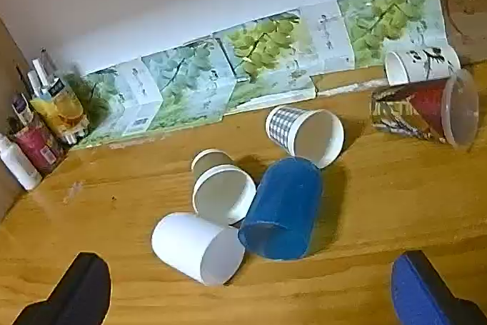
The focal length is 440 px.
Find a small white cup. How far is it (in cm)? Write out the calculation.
Position in the image: (307, 133)
Endpoints: (269, 114), (341, 147)
Size in pixels = √((341 - 269)² + (147 - 114)²) = 79 px
True size ≈ 9.8 cm
Depth = focal length · true size / size in pixels = 440 · 9.8 / 79 = 54.6 cm
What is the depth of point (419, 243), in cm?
38.7
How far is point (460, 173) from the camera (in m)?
0.431
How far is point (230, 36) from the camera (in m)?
0.712
